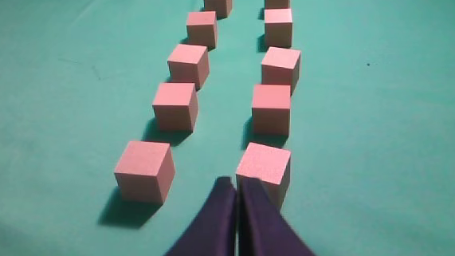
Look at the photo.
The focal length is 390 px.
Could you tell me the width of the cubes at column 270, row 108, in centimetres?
2.8
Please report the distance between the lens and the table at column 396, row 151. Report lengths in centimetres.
29.4
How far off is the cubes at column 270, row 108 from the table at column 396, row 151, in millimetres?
99
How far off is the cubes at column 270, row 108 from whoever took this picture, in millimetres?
298
